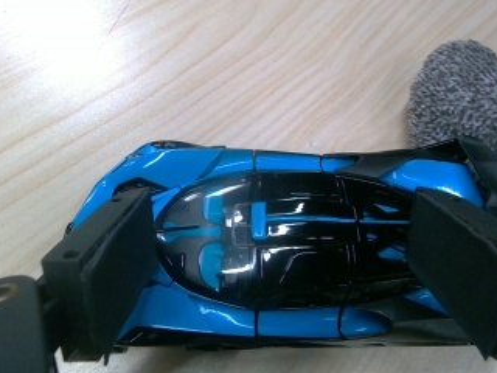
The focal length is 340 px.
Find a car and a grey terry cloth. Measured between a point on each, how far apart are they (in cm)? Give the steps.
Car: at (283, 272), depth ≈ 9.4 cm
Grey terry cloth: at (469, 100), depth ≈ 13.5 cm
Gap across the image ≈ 9.9 cm
Depth gap = 13.5 - 9.4 = 4.1 cm
Distance = sqrt(gap across the image^2 + depth gap^2) = sqrt(9.9^2 + 4.1^2) = 10.7 cm
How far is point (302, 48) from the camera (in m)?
0.184
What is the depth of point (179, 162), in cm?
11.6
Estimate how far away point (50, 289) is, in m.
0.060
